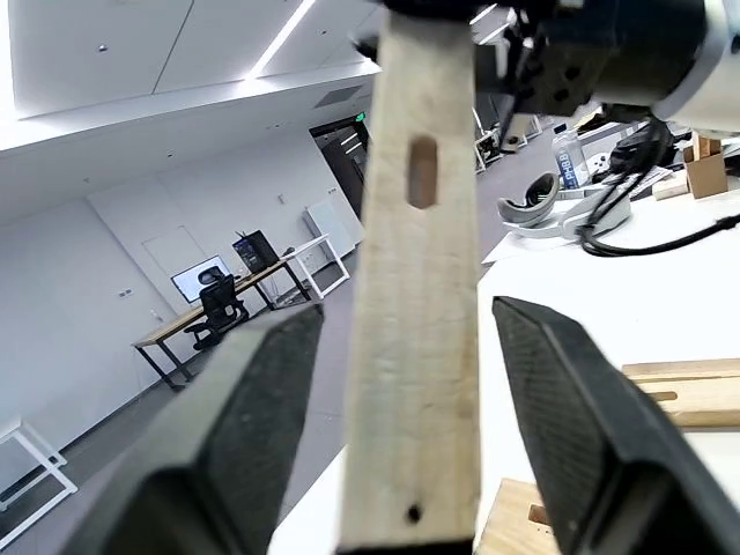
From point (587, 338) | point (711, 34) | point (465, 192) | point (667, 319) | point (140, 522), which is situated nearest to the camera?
point (140, 522)

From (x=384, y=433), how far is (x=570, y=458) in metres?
0.04

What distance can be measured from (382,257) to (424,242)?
0.01 meters

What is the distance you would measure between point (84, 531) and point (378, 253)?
7.7 cm

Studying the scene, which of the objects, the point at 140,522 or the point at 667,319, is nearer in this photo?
the point at 140,522

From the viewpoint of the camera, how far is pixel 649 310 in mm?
437

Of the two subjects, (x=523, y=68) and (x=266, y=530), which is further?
(x=523, y=68)

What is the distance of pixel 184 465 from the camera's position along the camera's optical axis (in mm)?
48

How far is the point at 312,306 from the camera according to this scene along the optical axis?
3.58 inches

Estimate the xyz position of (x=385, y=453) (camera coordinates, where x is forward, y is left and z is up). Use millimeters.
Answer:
(80, 0, -36)

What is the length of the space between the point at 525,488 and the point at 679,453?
0.28 meters

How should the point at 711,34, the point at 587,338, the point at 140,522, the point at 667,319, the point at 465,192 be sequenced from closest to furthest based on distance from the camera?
the point at 140,522
the point at 587,338
the point at 465,192
the point at 711,34
the point at 667,319

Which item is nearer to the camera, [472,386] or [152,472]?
[152,472]

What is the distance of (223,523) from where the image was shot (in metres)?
0.06

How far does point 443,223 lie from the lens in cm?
10.2

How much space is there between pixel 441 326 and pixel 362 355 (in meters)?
0.02

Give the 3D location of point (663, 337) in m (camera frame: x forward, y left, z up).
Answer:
(0.390, -0.310, -0.045)

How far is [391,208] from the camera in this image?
10.4 cm

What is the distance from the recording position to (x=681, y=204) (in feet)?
2.11

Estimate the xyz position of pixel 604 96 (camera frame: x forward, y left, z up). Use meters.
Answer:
(0.191, -0.120, 0.109)

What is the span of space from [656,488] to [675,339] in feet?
1.41

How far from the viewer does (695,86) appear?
6.90 inches

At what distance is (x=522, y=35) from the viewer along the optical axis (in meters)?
0.17
